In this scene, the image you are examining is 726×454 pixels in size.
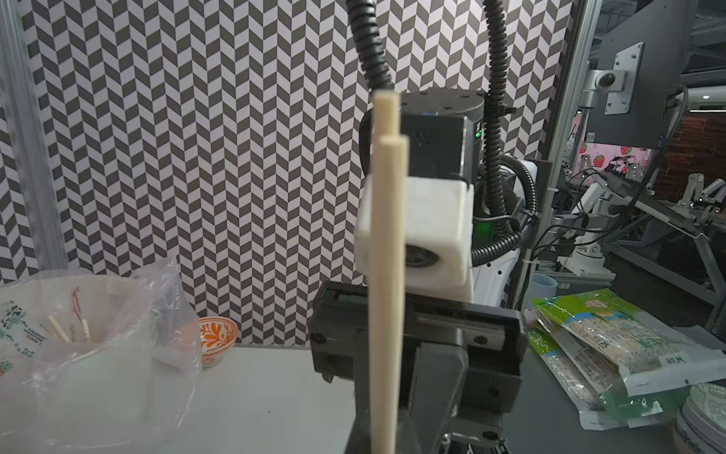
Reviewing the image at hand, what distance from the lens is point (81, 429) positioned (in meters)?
0.302

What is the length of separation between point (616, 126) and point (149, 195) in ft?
2.963

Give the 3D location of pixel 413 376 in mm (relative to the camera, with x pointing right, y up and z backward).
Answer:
(20, -57, -136)

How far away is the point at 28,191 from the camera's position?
0.604 m

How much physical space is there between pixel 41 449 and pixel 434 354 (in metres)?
0.354

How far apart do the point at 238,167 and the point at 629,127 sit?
715 mm

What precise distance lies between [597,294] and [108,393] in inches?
36.37

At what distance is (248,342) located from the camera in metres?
0.769

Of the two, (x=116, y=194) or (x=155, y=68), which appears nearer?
(x=155, y=68)

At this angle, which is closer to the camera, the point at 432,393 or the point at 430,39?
the point at 432,393

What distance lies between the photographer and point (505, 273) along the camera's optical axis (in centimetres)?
47.6

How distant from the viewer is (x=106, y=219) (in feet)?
2.181

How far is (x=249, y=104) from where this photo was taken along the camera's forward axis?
0.624m

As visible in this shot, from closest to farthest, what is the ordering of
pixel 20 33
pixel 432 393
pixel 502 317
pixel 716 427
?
pixel 432 393, pixel 502 317, pixel 716 427, pixel 20 33

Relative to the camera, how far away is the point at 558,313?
0.719m

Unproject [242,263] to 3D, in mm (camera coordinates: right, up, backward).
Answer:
(-253, -75, -715)

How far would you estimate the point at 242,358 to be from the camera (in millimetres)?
679

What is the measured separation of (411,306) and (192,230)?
0.645 metres

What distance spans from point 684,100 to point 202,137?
765 millimetres

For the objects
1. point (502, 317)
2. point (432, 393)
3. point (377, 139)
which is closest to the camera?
point (377, 139)

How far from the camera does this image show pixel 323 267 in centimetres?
73.5

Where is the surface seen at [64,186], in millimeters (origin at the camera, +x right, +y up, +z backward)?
(-560, 70, -638)

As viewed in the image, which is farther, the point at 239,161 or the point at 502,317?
the point at 239,161
